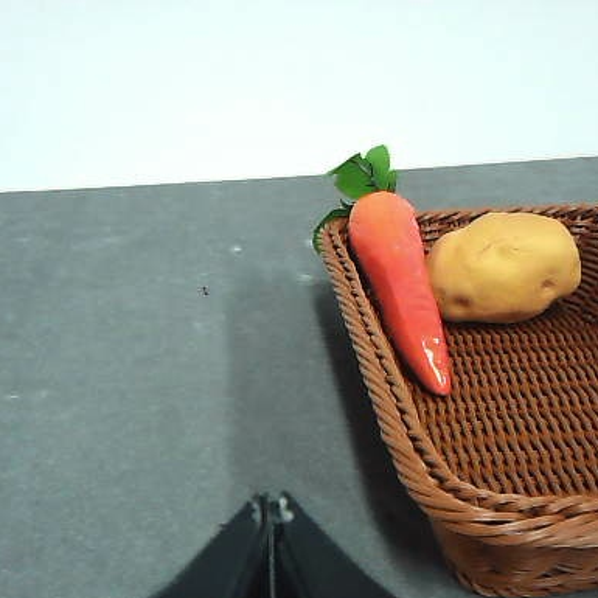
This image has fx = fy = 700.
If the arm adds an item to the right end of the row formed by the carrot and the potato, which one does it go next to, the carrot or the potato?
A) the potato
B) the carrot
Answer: A) the potato
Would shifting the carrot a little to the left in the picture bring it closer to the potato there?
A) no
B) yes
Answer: A) no
